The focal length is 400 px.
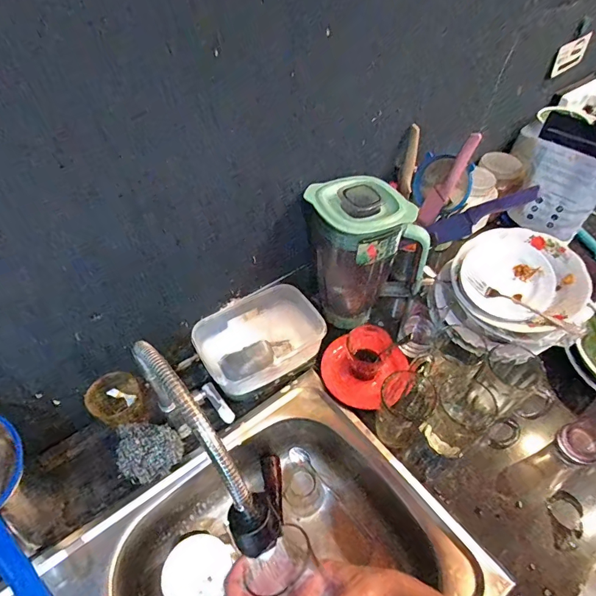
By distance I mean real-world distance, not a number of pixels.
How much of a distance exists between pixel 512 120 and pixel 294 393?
34.09 inches

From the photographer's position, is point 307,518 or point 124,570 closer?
point 124,570

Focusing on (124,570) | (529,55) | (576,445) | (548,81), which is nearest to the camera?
(124,570)

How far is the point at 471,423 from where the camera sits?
601mm

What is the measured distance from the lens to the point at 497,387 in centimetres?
57.9

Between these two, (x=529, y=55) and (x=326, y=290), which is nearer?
(x=326, y=290)

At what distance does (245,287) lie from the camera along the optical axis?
27.40 inches

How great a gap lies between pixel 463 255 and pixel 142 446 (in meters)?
0.593

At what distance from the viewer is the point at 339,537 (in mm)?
638

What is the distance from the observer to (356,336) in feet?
2.211

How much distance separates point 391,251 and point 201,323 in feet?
1.081

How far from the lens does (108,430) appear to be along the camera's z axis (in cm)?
59.9

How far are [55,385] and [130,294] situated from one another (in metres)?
0.171

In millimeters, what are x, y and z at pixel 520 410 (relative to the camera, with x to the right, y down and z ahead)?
(355, 179, 627)

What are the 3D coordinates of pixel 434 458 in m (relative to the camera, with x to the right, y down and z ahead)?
(0.207, 0.243, 0.598)

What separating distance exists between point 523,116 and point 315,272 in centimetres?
71.0

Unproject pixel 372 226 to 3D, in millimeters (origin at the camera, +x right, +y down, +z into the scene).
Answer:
(105, -100, 572)

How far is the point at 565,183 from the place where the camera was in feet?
2.750

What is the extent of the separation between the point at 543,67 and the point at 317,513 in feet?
3.359

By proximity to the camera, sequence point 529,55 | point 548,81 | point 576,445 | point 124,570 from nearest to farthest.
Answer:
point 124,570 < point 576,445 < point 529,55 < point 548,81

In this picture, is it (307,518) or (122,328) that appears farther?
(307,518)

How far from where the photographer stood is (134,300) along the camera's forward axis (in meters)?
0.569

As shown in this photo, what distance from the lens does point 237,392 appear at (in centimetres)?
64.7
